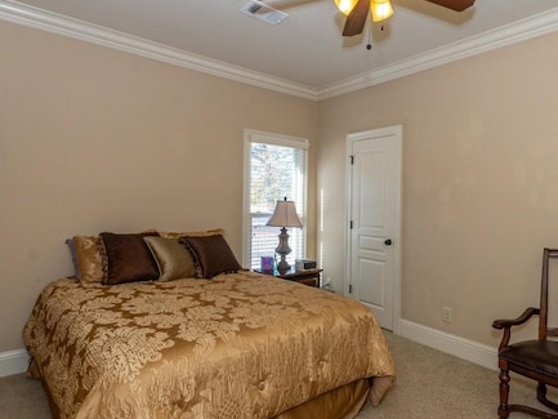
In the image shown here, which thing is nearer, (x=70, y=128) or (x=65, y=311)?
(x=65, y=311)

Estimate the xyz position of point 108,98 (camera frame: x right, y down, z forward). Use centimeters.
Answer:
(-146, -97, 361)

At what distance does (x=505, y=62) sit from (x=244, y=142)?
2.66 metres

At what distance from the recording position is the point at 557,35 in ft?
8.76

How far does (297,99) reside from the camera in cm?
481

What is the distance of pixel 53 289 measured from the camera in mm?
3082

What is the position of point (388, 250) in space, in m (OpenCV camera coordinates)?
(1.16, 0.43, 4.04)

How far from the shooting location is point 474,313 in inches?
128

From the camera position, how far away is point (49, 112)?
337 cm

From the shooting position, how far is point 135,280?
3138 mm

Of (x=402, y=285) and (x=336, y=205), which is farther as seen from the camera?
(x=336, y=205)

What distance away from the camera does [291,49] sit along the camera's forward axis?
3.66 m

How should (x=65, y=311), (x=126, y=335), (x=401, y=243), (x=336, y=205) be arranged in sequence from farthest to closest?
(x=336, y=205) → (x=401, y=243) → (x=65, y=311) → (x=126, y=335)

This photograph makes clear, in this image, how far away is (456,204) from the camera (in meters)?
3.38

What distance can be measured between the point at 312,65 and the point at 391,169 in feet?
4.47

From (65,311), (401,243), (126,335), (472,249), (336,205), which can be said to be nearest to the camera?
(126,335)

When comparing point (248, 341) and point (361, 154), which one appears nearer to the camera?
point (248, 341)

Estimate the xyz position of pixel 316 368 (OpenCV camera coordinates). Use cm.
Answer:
(22, 88, 222)

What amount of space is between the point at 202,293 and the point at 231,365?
37.1 inches

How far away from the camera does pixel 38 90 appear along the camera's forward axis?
333 cm

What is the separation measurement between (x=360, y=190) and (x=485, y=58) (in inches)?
72.1

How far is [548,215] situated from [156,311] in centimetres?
279

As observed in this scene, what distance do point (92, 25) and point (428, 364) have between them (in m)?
3.98
